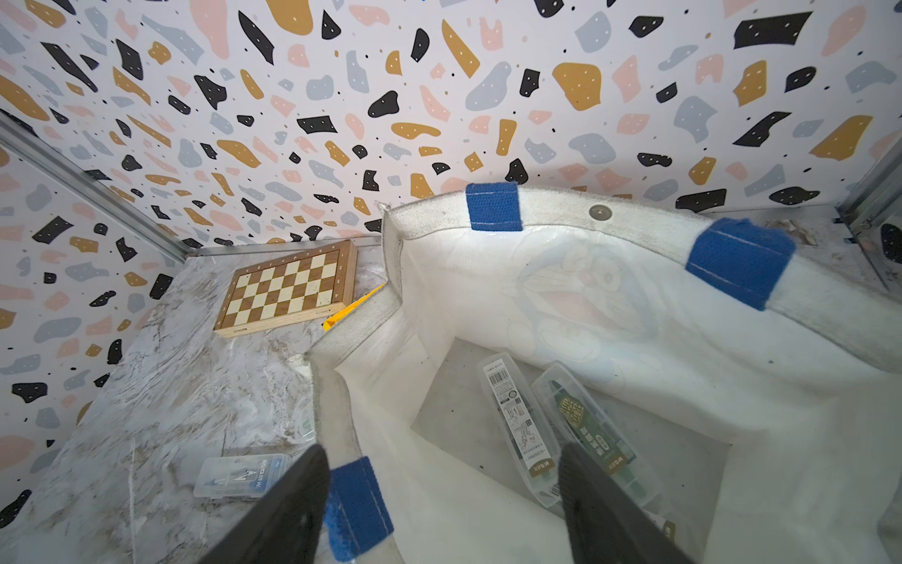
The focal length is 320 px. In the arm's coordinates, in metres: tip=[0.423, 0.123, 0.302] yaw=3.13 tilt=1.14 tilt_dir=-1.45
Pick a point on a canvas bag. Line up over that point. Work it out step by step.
Canvas bag: pixel (684, 308)
Spot straight below the gripper: (522, 516)
Gap right in the picture ≈ 0.128 m
Gap up in the picture ≈ 0.090 m
Picture right, in the arm's axes = (cos(yaw), sin(yaw)) = (cos(3.13), sin(3.13)) = (-1.000, 0.012)
Picture up, in the arm's axes = (-sin(yaw), cos(yaw)) = (-0.012, -1.000)
Move = gap right × picture right + gap up × picture up = 0.128 × (-1.000, 0.012) + 0.090 × (-0.012, -1.000) = (-0.129, -0.088) m
Target = tip + move = (0.423, 0.123) + (-0.129, -0.088) = (0.294, 0.035) m
Distance to move = √((-0.129)² + (-0.088)²) = 0.156 m
Already lined up (within 0.02 m)? 0.156 ≥ 0.02, so no
